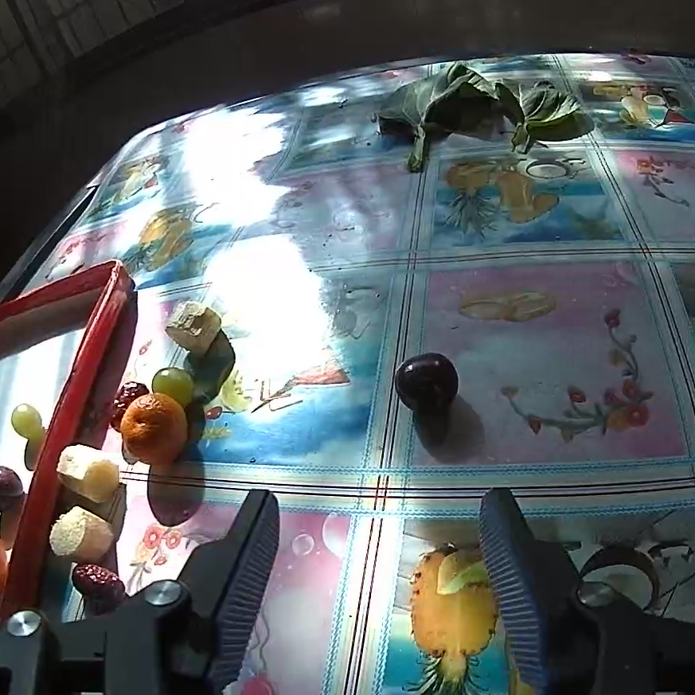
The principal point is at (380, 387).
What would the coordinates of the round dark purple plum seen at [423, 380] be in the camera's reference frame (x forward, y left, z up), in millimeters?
[211, -21, -1]
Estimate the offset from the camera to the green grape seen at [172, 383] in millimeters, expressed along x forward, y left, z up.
[250, 111, -3]
